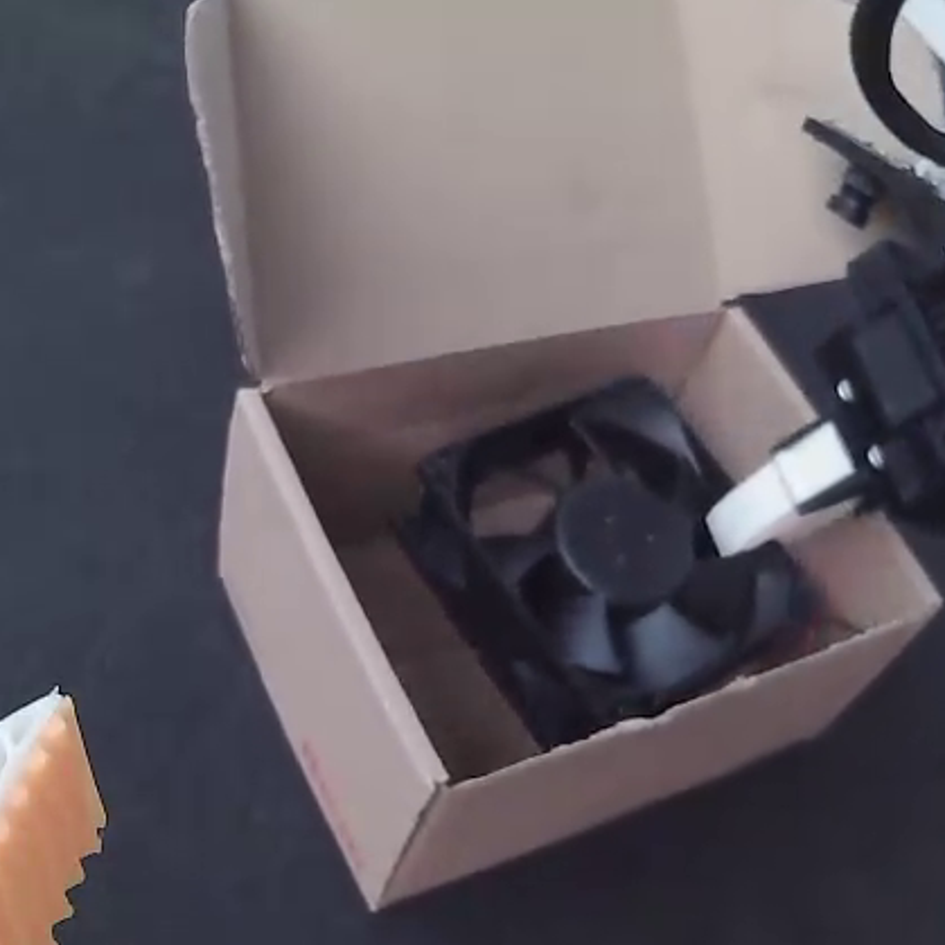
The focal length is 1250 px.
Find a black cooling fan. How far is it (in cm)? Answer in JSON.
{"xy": [603, 555], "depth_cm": 35.1}
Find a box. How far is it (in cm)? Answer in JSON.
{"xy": [382, 711], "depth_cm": 28.7}
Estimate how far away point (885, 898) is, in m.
0.40
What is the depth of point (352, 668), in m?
0.30
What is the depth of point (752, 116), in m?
0.38
